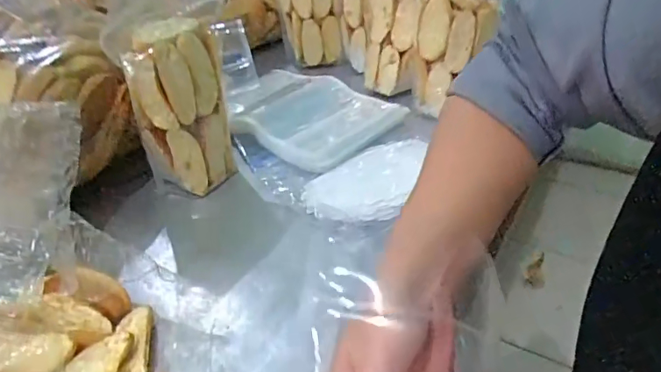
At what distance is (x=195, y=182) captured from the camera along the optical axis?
2.032ft

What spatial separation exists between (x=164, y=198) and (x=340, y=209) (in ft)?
0.764

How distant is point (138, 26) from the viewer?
1.789ft

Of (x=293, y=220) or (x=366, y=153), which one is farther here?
(x=366, y=153)

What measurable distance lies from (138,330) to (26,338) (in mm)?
85

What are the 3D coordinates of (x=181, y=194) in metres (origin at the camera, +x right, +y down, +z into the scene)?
(-0.192, 0.011, 0.625)

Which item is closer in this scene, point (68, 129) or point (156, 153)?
point (68, 129)

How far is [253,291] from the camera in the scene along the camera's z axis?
19.33 inches

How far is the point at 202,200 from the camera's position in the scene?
622 millimetres

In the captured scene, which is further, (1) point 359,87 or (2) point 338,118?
(1) point 359,87

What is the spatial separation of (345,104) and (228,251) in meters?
0.325

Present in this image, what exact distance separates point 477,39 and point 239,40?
40.2 centimetres

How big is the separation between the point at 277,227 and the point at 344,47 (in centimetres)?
59.0

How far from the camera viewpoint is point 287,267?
514 millimetres

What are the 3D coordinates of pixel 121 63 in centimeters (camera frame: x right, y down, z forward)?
(-22.6, -13.2, 52.7)

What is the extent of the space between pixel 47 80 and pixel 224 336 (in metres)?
0.337

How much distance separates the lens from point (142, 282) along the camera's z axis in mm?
453

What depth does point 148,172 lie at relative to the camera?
0.625 meters

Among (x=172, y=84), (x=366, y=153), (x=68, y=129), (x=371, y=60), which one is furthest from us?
(x=371, y=60)

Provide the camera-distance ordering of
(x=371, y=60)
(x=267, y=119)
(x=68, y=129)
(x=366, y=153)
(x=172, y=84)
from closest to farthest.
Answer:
(x=68, y=129) → (x=172, y=84) → (x=366, y=153) → (x=267, y=119) → (x=371, y=60)

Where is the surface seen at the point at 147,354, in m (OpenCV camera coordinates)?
(-0.155, 0.143, 0.412)

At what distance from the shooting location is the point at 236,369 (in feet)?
1.345

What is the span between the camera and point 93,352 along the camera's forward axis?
39.8cm
